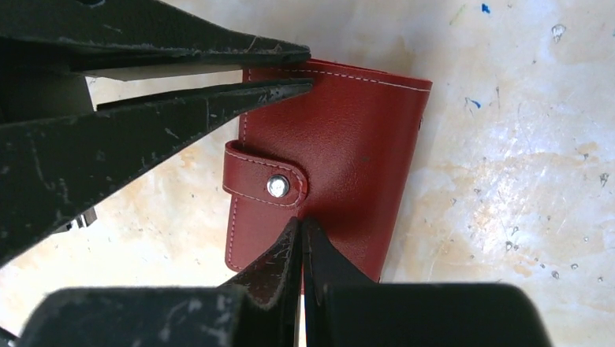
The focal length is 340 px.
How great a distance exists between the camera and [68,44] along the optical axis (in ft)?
0.239

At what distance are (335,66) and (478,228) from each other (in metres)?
0.090

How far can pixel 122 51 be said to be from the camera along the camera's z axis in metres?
0.084

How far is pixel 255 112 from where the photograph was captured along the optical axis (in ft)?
0.470

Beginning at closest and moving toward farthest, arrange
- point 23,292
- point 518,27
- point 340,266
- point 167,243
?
1. point 340,266
2. point 518,27
3. point 167,243
4. point 23,292

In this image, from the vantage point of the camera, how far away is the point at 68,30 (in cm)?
7.0

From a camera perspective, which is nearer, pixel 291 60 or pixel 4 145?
pixel 4 145

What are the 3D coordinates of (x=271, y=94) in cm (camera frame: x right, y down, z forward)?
(-1.2, -2.6, 11.3)

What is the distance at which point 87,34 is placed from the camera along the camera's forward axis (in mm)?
73

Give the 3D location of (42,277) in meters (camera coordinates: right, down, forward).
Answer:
(-0.197, 0.077, 0.254)

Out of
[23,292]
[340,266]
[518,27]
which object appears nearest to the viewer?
[340,266]

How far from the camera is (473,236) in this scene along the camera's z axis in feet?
0.472

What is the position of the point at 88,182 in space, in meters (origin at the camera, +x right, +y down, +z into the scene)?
(-0.045, 0.002, 0.071)

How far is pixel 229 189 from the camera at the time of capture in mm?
156

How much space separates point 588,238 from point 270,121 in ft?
0.440

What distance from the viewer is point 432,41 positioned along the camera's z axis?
13.2 cm

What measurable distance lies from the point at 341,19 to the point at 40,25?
105 millimetres

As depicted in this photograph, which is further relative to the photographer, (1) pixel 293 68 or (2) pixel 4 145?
(1) pixel 293 68

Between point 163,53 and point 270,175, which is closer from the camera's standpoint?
point 163,53

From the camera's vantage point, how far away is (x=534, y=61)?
0.122m

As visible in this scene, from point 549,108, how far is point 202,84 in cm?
15.0

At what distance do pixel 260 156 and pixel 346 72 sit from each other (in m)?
0.049

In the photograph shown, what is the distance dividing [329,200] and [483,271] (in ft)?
0.245
